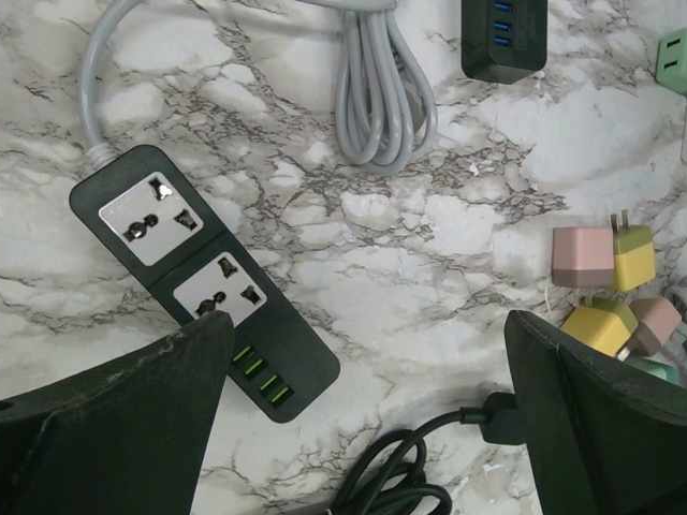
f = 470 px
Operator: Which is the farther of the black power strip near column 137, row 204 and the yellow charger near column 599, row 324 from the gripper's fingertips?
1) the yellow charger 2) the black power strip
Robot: 1
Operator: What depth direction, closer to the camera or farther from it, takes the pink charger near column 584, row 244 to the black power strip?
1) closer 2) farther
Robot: 1
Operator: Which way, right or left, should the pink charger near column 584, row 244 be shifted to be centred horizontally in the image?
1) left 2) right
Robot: 1
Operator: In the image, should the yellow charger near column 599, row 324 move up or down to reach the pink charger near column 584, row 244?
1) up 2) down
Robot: 1
